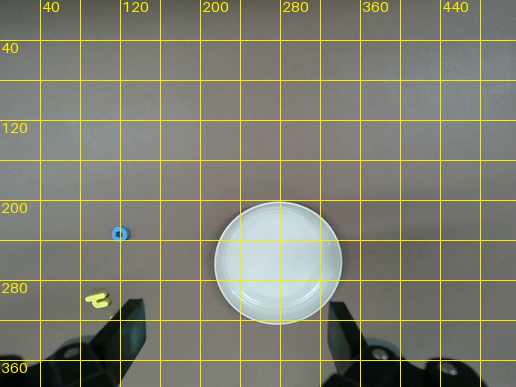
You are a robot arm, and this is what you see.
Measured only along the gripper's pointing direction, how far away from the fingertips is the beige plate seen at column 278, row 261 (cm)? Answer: 33.2
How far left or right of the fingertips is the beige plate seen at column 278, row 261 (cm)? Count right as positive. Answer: 4.4
